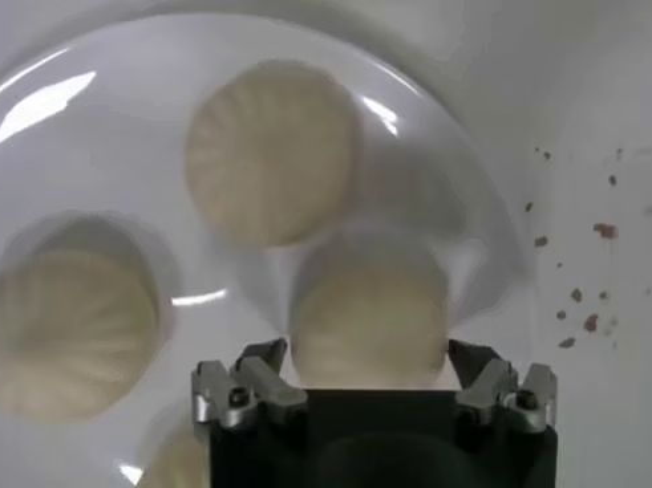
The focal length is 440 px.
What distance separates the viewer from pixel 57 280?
192 millimetres

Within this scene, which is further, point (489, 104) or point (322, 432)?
point (489, 104)

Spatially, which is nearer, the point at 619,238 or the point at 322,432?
the point at 322,432

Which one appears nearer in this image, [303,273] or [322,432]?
[322,432]

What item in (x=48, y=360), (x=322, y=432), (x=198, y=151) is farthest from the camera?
(x=198, y=151)

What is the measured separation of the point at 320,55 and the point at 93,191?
130 millimetres

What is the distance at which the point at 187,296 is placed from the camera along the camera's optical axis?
9.30 inches

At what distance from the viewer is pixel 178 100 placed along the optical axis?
0.218 metres

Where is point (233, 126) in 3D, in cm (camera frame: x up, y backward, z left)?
(5.5, -21.1, 4.4)

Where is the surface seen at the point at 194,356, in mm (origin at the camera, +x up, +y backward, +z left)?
(-61, -240, 71)

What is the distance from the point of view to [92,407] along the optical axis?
194mm

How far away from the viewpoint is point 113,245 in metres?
0.226

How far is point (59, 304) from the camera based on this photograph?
18.7 centimetres

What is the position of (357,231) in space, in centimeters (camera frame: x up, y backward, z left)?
(0.7, -23.8, -1.7)

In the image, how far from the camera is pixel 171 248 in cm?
23.2

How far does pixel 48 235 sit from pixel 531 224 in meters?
0.256

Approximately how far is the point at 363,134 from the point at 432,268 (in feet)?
0.265

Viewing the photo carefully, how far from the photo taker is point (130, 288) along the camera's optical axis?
20.8 cm

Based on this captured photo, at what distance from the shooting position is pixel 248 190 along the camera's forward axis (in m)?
0.215

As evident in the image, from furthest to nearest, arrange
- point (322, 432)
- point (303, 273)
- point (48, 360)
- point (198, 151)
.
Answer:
point (303, 273) > point (198, 151) > point (48, 360) > point (322, 432)

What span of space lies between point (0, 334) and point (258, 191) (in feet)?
0.398

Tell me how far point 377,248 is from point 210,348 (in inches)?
4.14

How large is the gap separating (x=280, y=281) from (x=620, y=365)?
0.215 m
